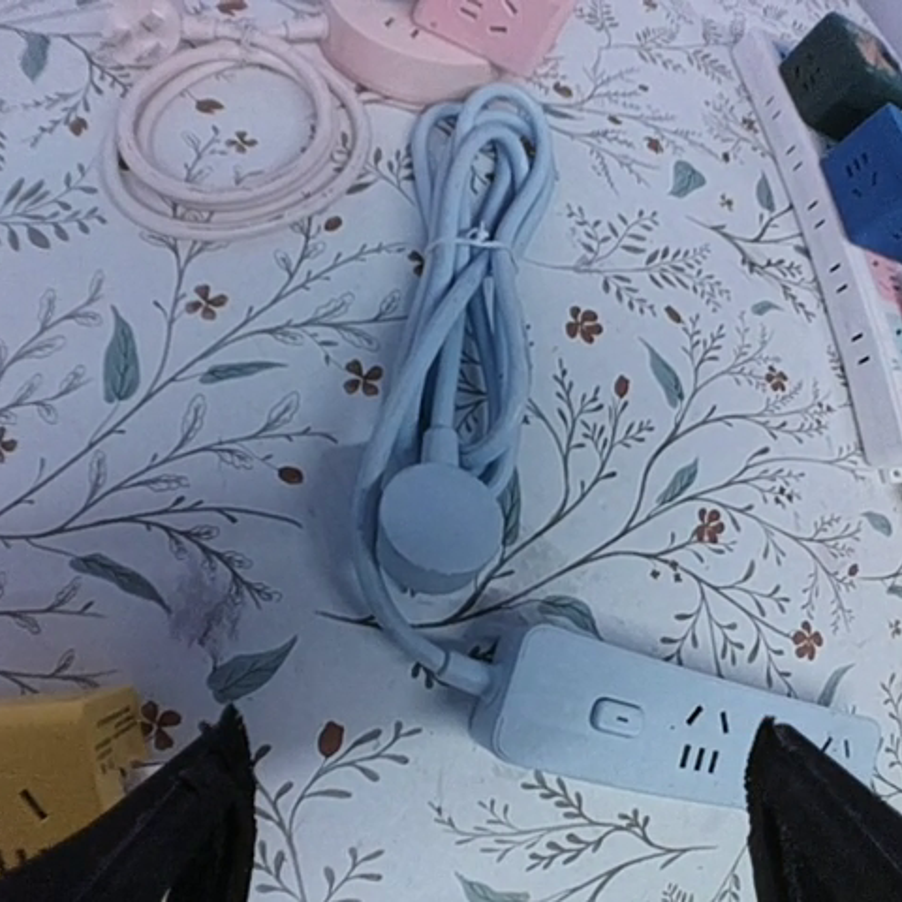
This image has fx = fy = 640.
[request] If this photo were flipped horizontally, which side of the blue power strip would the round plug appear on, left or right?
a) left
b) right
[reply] b) right
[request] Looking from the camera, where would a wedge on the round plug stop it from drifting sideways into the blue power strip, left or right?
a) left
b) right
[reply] b) right
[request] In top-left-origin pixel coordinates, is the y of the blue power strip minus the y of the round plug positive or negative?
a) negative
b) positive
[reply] b) positive
